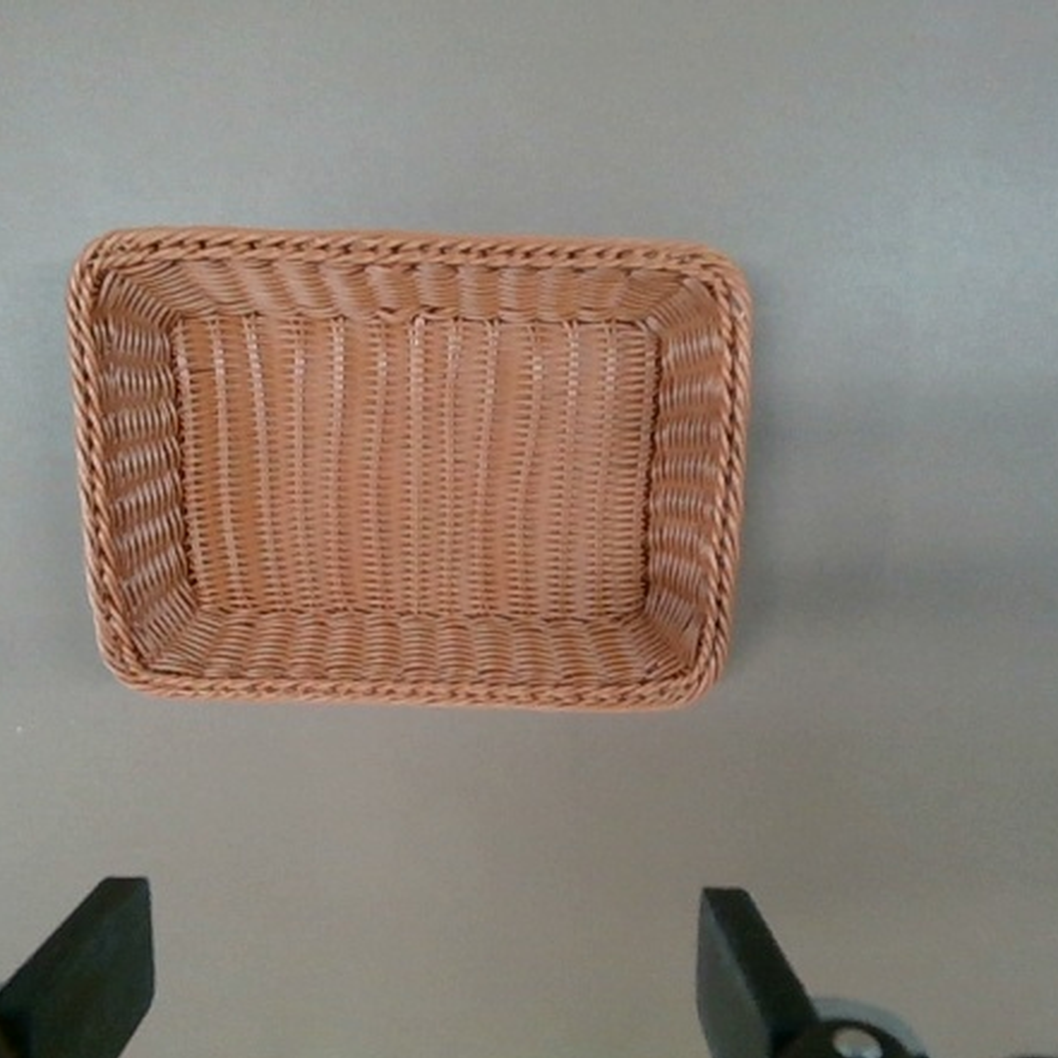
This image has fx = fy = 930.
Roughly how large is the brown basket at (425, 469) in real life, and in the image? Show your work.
True span ~ 34.2 cm
Edges: (79, 458), (739, 478)
Span in the image = sqrt((739 - 79)**2 + (478 - 458)**2) = 660 px
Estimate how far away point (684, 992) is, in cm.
62.2
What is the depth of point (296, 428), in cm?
53.2
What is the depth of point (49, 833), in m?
0.593
